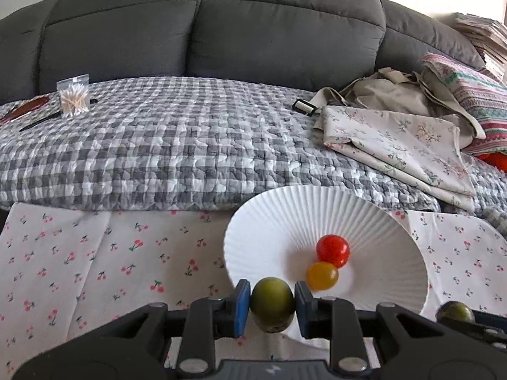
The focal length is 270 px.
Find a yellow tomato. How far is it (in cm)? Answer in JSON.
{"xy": [322, 276], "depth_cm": 25.2}
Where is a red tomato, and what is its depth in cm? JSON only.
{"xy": [333, 250], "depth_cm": 26.7}
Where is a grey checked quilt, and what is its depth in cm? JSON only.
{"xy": [167, 142], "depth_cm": 33.4}
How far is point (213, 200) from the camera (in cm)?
32.3
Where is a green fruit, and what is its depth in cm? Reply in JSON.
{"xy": [271, 303], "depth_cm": 12.8}
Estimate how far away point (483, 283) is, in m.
0.285
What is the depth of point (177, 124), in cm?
36.4
